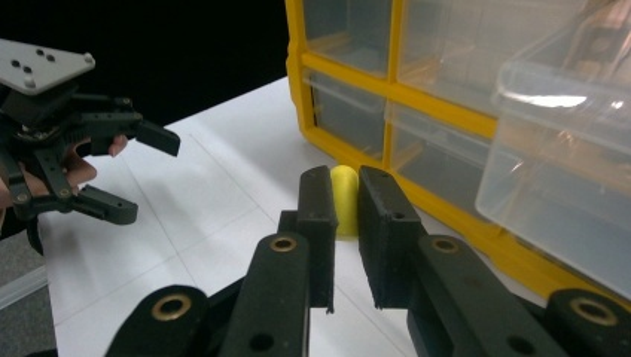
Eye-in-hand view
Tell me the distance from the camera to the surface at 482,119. 22.5 cm
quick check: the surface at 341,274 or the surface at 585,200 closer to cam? the surface at 585,200
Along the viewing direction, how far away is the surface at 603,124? 9.9 cm
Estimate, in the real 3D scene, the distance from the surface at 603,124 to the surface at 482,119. 13.1 cm
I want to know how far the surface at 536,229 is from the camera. 14.9 cm
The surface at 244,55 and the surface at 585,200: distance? 113.0 cm
